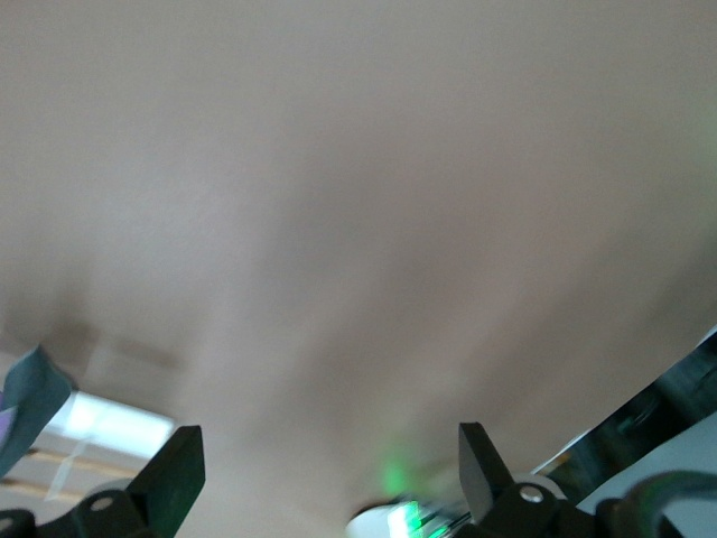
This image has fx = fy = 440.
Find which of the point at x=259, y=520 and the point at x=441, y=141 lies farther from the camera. The point at x=259, y=520.
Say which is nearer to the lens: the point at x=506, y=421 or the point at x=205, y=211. The point at x=205, y=211.
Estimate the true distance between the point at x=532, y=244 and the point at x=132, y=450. Around 76.4 cm.
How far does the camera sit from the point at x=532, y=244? Around 60.8 cm.
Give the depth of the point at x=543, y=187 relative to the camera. Around 56.2 cm.
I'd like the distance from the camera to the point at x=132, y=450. Around 77.5 cm.
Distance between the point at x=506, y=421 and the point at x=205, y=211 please Around 64.7 cm.
